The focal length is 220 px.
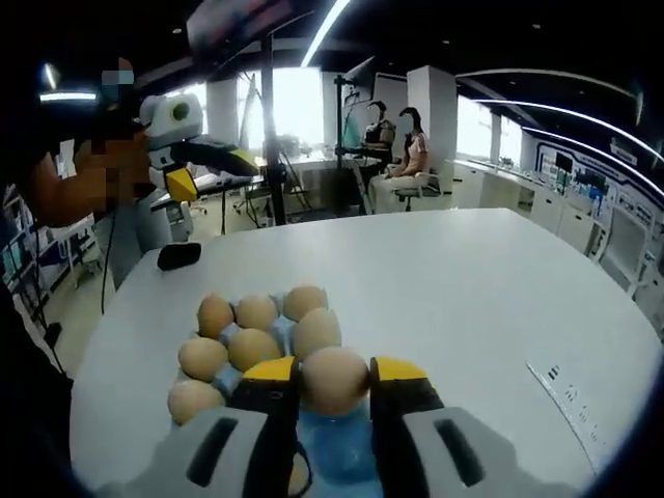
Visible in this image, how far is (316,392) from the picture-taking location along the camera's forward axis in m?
0.088

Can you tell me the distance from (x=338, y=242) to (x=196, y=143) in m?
0.284

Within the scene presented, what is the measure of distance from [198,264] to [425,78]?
14.121 ft

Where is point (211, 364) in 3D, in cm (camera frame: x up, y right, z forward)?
(-8.2, -9.3, 12.9)

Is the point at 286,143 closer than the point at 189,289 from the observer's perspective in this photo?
No

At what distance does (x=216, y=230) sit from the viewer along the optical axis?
2327 millimetres

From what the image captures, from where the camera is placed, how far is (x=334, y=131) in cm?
378.3

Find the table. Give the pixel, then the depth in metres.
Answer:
(467, 280), 0.282 metres

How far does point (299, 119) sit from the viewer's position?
3483 mm

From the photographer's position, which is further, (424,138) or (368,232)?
(424,138)

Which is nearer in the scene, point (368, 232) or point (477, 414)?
point (477, 414)

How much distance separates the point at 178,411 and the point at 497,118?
7.084 metres

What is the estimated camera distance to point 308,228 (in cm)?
45.1

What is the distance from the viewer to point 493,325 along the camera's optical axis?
0.202 meters

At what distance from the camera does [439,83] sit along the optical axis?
2662mm

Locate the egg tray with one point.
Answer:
(342,457)

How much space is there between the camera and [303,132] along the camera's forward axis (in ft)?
11.916

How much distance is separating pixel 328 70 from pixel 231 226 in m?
3.516

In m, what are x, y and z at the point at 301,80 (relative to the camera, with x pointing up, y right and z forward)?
(3.287, -0.636, 3.092)
